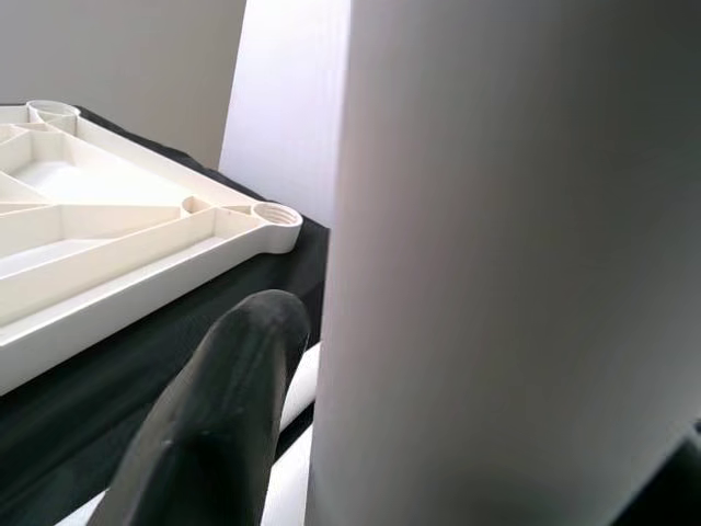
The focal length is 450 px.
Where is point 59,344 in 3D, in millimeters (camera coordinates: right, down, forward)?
(-151, 45, 229)

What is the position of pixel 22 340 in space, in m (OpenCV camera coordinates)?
(-0.157, 0.040, 0.211)

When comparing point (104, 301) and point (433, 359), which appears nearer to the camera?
point (433, 359)

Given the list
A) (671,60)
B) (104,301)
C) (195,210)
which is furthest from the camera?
(195,210)

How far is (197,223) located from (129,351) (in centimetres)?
17.4

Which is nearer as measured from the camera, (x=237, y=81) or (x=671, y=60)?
(x=671, y=60)

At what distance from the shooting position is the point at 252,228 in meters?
0.433

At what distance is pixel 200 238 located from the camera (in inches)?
15.64

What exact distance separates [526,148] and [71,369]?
251 millimetres

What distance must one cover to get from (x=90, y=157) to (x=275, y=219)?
22.6cm

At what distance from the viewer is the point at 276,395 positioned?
73 mm

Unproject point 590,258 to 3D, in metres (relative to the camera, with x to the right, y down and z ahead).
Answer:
(0.028, 0.000, 0.050)

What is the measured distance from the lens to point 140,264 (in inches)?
12.87

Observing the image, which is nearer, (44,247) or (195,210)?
(44,247)

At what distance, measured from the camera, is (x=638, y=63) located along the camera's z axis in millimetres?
41

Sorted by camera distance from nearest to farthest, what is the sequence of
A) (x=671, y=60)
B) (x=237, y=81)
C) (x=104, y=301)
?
1. (x=671, y=60)
2. (x=104, y=301)
3. (x=237, y=81)

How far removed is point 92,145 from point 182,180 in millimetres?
116

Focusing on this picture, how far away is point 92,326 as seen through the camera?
247mm

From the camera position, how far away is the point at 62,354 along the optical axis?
0.230 m

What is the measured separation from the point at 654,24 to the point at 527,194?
0.060 ft

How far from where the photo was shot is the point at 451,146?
0.160 ft

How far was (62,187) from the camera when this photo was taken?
16.11 inches

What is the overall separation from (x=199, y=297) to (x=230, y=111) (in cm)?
36.0
